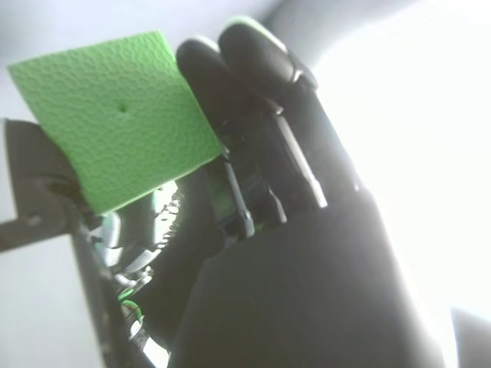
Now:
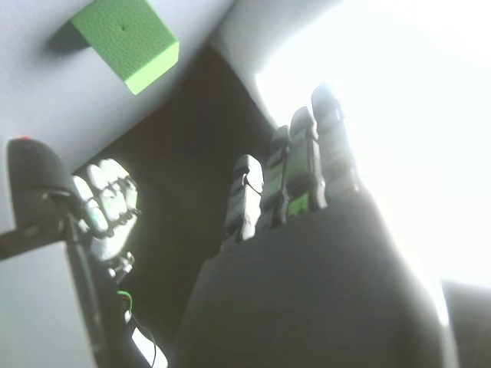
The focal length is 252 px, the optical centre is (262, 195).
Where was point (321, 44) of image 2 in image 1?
[398, 45]
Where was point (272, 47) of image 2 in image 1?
[333, 43]
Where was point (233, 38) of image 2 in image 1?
[286, 29]
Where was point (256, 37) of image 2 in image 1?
[315, 30]
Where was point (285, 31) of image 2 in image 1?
[353, 26]
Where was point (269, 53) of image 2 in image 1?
[328, 50]
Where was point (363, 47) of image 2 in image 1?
[452, 55]
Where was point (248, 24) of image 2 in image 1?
[307, 14]
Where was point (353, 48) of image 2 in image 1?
[439, 54]
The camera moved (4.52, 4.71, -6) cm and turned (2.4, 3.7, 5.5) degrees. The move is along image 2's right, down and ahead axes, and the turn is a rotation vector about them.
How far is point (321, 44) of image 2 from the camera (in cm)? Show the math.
Match in image 1: (398, 45)
Lens distortion: small
With the camera's turn undone = (398, 45) rotated by (-2.4, -3.7, -5.5) degrees = (361, 52)
Parallax in x = 361 - 321 = 40 px
Pixels from centre = 361 - 262 = 99 px
Depth = (focal length * move right - pixels from centre * move ahead) / parallax = (252 * 4.52 - 99 * (-6)) / 40 = (1139.04 - (-594)) / 40 = 1733.04 / 40 = 43.3 cm
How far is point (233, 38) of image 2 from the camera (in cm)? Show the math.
Match in image 1: (286, 29)
Lens distortion: small
With the camera's turn undone = (286, 29) rotated by (-2.4, -3.7, -5.5) degrees = (254, 43)
Parallax in x = 254 - 233 = 21 px
Pixels from centre = 254 - 262 = -8 px
Depth = (focal length * move right - pixels from centre * move ahead) / parallax = (252 * 4.52 - (-8) * (-6)) / 21 = (1139.04 - 48) / 21 = 1091.04 / 21 = 52.0 cm
